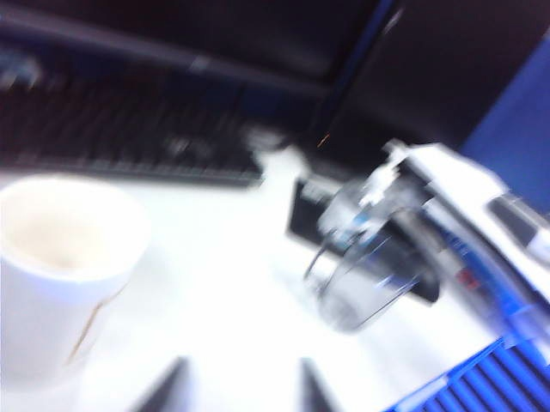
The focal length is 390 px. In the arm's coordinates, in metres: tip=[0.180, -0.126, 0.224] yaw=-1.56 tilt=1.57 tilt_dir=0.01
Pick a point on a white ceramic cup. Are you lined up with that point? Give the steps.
White ceramic cup: pixel (59, 275)
Where the gripper would land if it went straight down: below the image
Gap right in the image ≈ -0.075 m
Gap up in the image ≈ 0.091 m
Image right, in the arm's axes = (cos(yaw), sin(yaw)) = (cos(-1.56), sin(-1.56)) = (0.011, -1.000)
Image up, in the arm's axes = (-sin(yaw), cos(yaw)) = (1.000, 0.011)
Move = gap right × image right + gap up × image up = -0.075 × (0.011, -1.000) + 0.091 × (1.000, 0.011) = (0.090, 0.076) m
Target = tip + move = (0.180, -0.126) + (0.090, 0.076) = (0.270, -0.050) m
Distance to move = √(0.090² + 0.076²) = 0.118 m
Lined up (within 0.02 m)? 0.118 ≥ 0.02, so no
